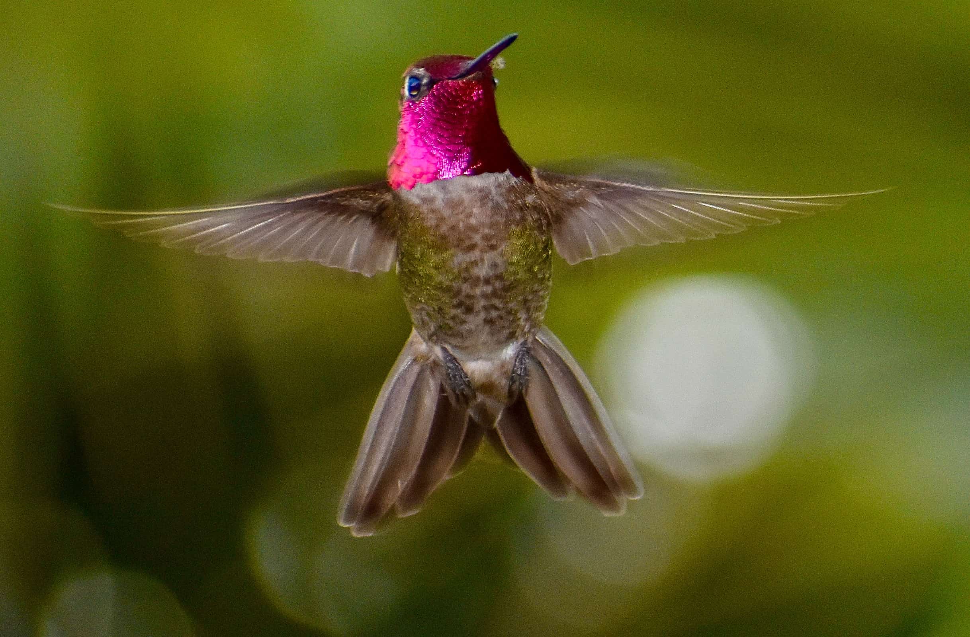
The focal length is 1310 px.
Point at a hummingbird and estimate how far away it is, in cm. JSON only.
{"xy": [472, 284], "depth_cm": 18.7}
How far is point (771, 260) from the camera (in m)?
0.25
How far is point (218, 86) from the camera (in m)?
0.24
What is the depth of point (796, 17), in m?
0.22
